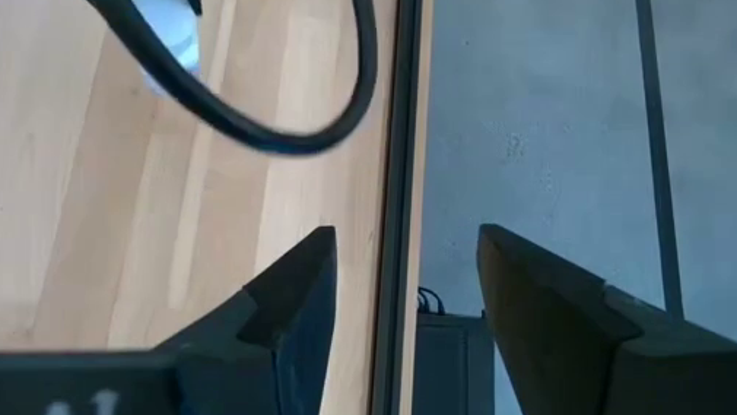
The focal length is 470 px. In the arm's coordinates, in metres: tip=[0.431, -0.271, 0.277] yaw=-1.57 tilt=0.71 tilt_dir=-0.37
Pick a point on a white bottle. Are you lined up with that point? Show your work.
White bottle: at (162, 5)
Where the gripper would land if lowered vertically: (273, 293)
Gap right in the picture ≈ -0.086 m
Gap up in the picture ≈ 0.150 m
Picture right, in the arm's axes = (cos(yaw), sin(yaw)) = (cos(-1.57), sin(-1.57)) = (0.001, -1.000)
Picture up, in the arm's axes = (-sin(yaw), cos(yaw)) = (1.000, 0.001)
Move = gap right × picture right + gap up × picture up = -0.086 × (0.001, -1.000) + 0.150 × (1.000, 0.001) = (0.150, 0.086) m
New position = tip + move = (0.431, -0.271) + (0.150, 0.086) = (0.581, -0.185) m
Length of the move = √(0.150² + 0.086²) = 0.173 m
Lined up (within 0.02 m)? 0.173 ≥ 0.02, so no
